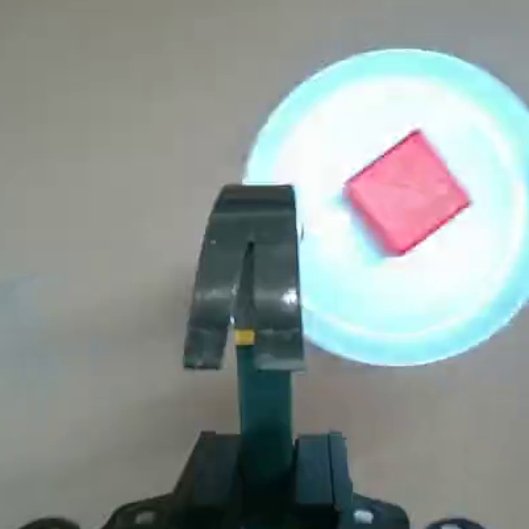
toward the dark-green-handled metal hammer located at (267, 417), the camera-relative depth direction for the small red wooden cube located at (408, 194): closer
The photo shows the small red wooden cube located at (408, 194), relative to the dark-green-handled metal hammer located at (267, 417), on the right.
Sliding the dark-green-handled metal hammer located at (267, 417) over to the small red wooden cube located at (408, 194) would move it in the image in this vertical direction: up.
